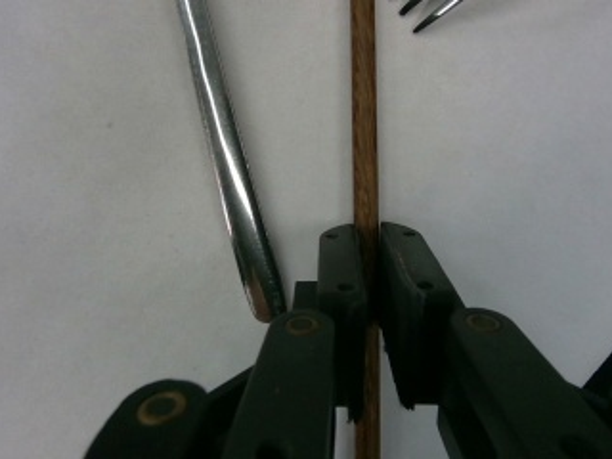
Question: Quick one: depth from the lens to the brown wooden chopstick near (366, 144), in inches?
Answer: 4.1 inches from the camera.

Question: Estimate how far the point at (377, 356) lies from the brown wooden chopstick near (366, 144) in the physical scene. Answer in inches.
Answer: My estimate is 2.0 inches.

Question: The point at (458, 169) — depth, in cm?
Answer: 10.5 centimeters.

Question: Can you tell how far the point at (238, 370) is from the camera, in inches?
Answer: Roughly 4.4 inches.

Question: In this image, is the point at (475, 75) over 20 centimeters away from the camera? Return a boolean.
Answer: False

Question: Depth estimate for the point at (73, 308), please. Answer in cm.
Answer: I'd estimate 11.0 centimeters.

